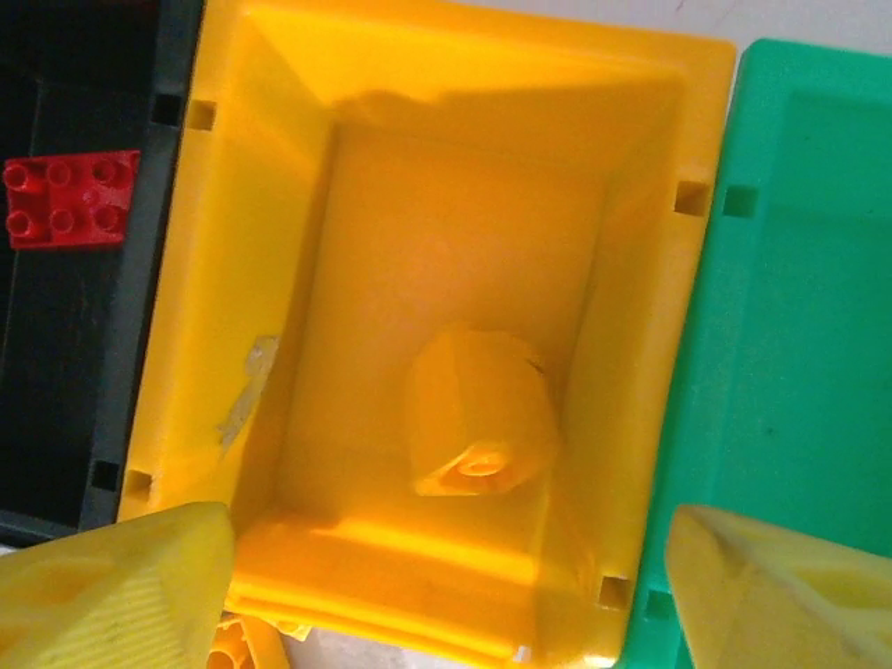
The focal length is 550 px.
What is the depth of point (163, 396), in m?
0.128
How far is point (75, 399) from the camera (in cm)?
21.4
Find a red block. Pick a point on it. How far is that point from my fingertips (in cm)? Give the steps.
Where the fingertips would meet: at (451, 530), depth: about 9.4 cm
Red block: at (70, 201), depth: about 18.9 cm
Ahead = object depth - fingertip depth = 18.9 - 9.4 = 9.5 cm
Right of the fingertips: about -13.2 cm
Down from the fingertips: about -8.0 cm
Straight-line distance = sqrt(ahead^2 + right^2 + down^2) = sqrt(9.5^2 + (-13.2)^2 + (-8.0)^2) = 18.1 cm
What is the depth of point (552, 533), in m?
0.173
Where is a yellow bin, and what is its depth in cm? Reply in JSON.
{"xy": [438, 209], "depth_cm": 19.4}
